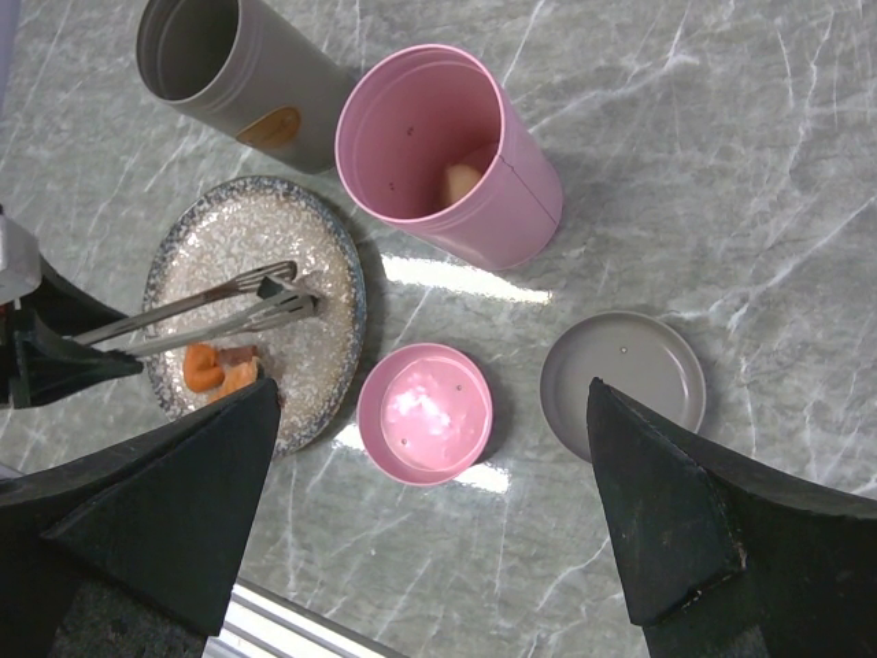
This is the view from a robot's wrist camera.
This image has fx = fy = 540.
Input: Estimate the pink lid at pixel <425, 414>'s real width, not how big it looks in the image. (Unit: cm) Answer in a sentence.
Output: The pink lid at pixel <425, 414> has a width of 10.8 cm.
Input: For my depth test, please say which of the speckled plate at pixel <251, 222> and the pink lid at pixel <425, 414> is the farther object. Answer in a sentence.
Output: In terms of distance to the camera, between the speckled plate at pixel <251, 222> and the pink lid at pixel <425, 414> the larger belongs to the speckled plate.
